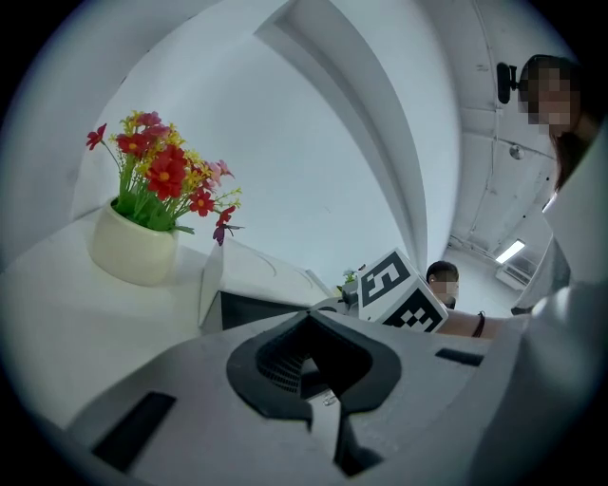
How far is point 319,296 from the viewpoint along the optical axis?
288 mm

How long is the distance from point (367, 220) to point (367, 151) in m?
0.343

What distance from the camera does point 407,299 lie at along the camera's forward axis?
0.091 m

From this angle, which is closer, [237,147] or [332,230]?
[237,147]

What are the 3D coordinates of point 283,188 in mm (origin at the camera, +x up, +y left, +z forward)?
(167, 66, 427)

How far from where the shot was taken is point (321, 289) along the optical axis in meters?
0.326

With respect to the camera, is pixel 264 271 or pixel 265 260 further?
pixel 265 260

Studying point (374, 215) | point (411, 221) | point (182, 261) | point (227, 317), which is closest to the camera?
point (227, 317)

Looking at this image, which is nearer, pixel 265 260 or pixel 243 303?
pixel 243 303

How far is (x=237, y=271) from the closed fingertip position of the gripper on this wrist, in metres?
0.124

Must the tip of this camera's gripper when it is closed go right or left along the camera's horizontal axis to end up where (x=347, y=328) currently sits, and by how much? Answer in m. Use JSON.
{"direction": "right", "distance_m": 0.018}

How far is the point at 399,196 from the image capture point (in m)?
0.820

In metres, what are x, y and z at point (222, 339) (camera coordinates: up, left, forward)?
(-0.054, 0.046, 0.065)

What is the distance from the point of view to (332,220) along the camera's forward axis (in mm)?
588

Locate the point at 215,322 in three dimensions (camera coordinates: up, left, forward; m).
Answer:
(-0.079, 0.089, 0.118)

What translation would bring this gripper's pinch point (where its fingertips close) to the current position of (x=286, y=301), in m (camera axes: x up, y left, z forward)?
(-0.033, 0.035, 0.090)

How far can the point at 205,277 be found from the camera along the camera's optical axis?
20.7 centimetres

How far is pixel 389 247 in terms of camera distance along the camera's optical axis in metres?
1.030

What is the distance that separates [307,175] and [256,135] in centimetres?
19.9

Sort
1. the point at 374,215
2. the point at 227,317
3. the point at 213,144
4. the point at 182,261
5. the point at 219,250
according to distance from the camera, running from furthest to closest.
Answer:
the point at 374,215
the point at 213,144
the point at 182,261
the point at 219,250
the point at 227,317

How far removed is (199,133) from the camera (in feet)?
0.825

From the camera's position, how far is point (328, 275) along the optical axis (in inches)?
28.84

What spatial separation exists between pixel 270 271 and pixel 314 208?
0.331m

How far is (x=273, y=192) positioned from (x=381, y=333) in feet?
1.397

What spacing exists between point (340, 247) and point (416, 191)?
58.2cm

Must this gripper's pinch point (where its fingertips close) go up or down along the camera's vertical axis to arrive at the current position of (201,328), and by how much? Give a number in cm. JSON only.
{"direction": "down", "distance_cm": 5.4}

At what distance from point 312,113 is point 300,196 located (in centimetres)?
27.8
